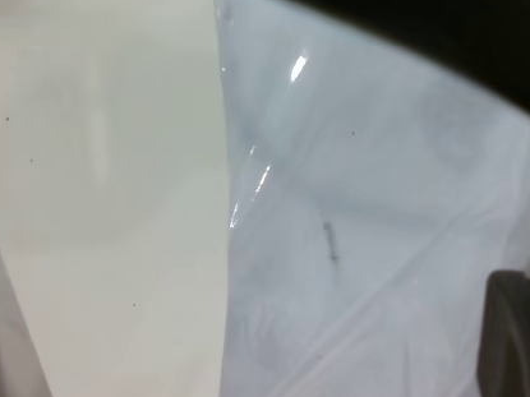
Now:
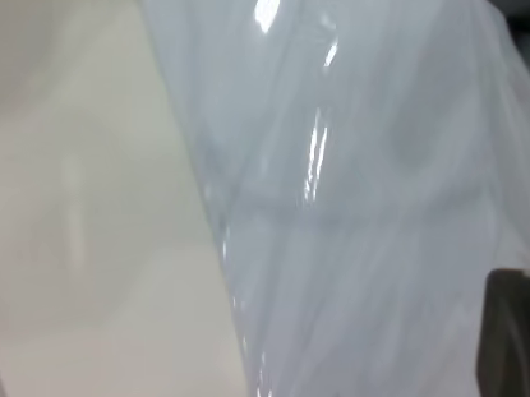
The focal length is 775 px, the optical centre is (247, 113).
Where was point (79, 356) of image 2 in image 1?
[100, 277]
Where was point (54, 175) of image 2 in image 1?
[75, 77]
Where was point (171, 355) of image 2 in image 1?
[204, 285]
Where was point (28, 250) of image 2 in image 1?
[44, 158]
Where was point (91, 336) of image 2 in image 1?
[113, 256]
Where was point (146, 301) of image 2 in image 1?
[177, 225]
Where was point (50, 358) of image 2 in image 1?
[67, 275]
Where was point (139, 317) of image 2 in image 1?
[169, 241]
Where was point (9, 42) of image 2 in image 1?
out of view
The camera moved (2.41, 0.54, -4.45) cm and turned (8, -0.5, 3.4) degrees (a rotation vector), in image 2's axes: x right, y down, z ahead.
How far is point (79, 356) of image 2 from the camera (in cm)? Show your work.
In image 1: (100, 277)
Lens distortion: small
Without the rotation = (100, 277) rotated by (-8, 0.5, -3.4) degrees = (115, 403)
Shift in y = 403 − 356 = 47 px
Pixels from centre = 403 − 113 = 290 px
Depth = (focal length × move down − pixels from centre × move ahead) / shift = (775 × 0.54 − 290 × (-4.45)) / 47 = (418.5 − (-1290.5)) / 47 = 1709 / 47 = 36.4 cm
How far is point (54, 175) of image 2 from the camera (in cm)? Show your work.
In image 1: (75, 77)
Lens distortion: small
Without the rotation = (75, 77) rotated by (-8, 0.5, -3.4) degrees = (83, 195)
Shift in x = 83 − 54 = 29 px
Pixels from centre = 83 − 247 = -164 px
Depth = (focal length × move right − pixels from centre × move ahead) / shift = (775 × 2.41 − (-164) × (-4.45)) / 29 = (1867.75 − 729.8) / 29 = 1137.95 / 29 = 39.2 cm
